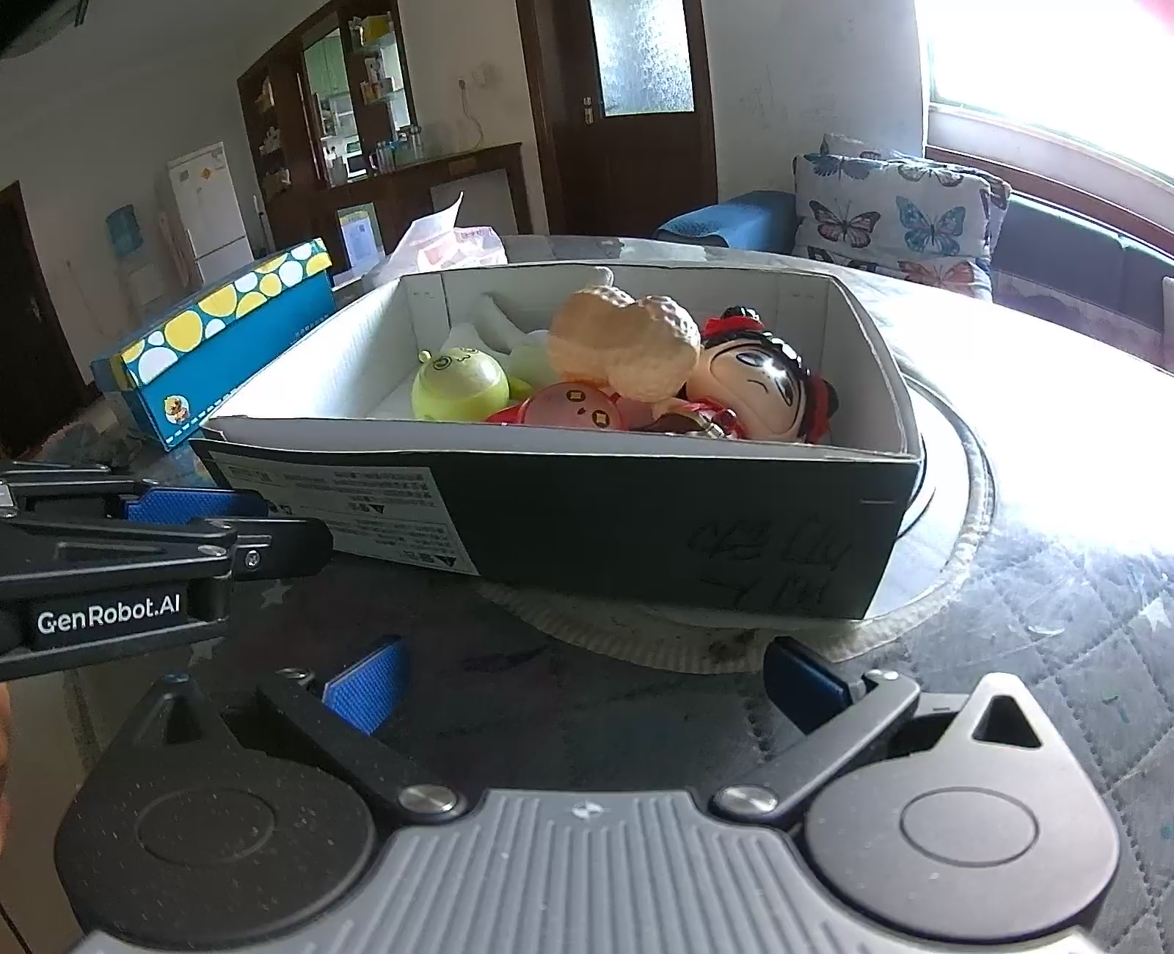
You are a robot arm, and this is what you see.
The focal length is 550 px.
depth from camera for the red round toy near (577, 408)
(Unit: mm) 205 millimetres
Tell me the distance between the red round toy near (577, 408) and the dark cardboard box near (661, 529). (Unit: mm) 66 millimetres
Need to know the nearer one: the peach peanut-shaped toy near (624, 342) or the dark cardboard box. the dark cardboard box
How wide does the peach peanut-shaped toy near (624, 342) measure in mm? 37 millimetres
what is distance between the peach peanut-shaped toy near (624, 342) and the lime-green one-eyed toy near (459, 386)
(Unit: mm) 87 millimetres
